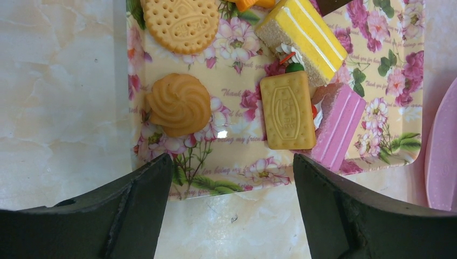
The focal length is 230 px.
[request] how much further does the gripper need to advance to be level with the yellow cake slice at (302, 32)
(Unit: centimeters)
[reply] 7.5 cm.
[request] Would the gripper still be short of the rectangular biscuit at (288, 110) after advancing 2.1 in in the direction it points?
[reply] No.
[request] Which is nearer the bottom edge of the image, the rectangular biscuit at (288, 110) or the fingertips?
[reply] The fingertips.
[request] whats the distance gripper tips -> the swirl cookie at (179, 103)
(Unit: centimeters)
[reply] 4.9 cm.
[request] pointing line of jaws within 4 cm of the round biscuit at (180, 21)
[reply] No.
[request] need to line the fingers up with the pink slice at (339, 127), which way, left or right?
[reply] Right.
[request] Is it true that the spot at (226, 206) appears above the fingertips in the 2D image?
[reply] No.
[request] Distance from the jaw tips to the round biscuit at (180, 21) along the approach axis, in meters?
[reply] 0.065 m.
